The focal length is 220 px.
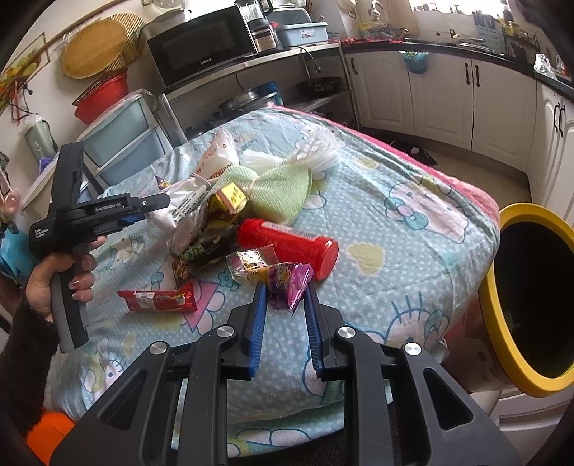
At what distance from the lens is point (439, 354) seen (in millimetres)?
144

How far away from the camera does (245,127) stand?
53.4 centimetres

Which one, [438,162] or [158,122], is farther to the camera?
[438,162]

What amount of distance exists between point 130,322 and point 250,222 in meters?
0.185

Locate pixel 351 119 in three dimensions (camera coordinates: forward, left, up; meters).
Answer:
(1.407, -0.485, 0.848)

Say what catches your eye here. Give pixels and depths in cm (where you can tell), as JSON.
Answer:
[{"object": "yellow-rimmed bin", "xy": [502, 323]}, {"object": "purple-and-yellow candy wrapper", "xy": [283, 283], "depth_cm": 10.6}, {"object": "red wrapper", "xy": [158, 299], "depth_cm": 18.3}, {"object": "red cylinder", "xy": [287, 244], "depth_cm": 17.3}]

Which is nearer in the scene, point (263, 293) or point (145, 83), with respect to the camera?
point (263, 293)

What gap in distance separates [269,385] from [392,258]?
13.0 centimetres

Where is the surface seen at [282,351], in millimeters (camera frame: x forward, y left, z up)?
(134, 2, -78)

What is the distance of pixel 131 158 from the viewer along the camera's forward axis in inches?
26.65

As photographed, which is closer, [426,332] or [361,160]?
[426,332]

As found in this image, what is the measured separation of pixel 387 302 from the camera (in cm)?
13.5

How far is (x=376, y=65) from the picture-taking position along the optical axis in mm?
975

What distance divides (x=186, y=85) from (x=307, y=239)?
861 millimetres

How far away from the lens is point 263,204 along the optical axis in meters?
0.216

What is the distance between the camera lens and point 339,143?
1.056 ft

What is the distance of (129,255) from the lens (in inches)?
11.36

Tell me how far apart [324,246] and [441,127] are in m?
1.407
